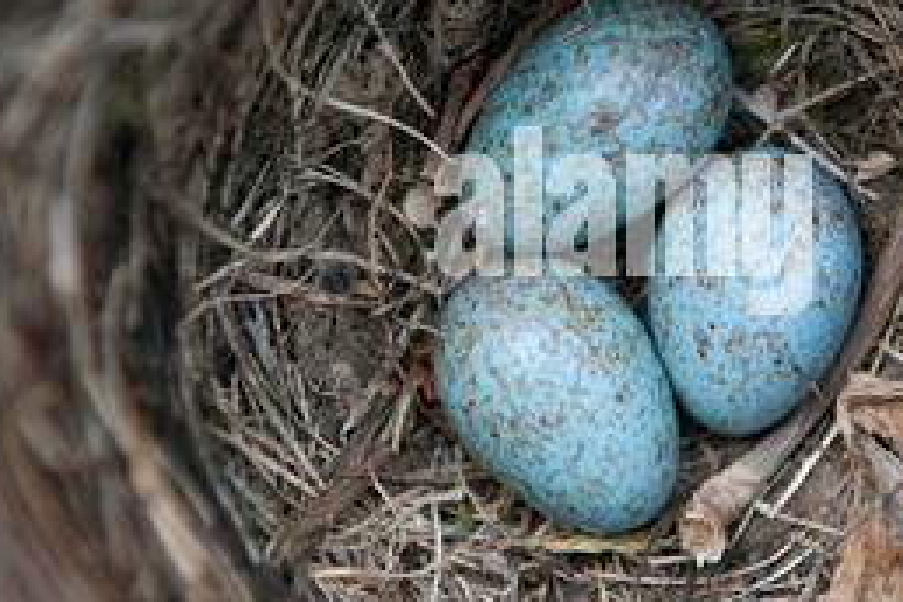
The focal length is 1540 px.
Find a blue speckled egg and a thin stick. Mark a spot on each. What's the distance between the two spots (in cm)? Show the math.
Blue speckled egg: at (750, 292), depth ≈ 15.8 cm
Thin stick: at (862, 330), depth ≈ 16.5 cm
Offset in the image plane ≈ 1.3 cm
Depth offset = 16.5 - 15.8 = 0.7 cm
Total distance = sqrt(offset in the image plane^2 + depth offset^2) = sqrt(1.3^2 + 0.7^2) = 1.5 cm
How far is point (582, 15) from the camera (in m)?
0.16
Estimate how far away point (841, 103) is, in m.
0.17
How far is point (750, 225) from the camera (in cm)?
15.9
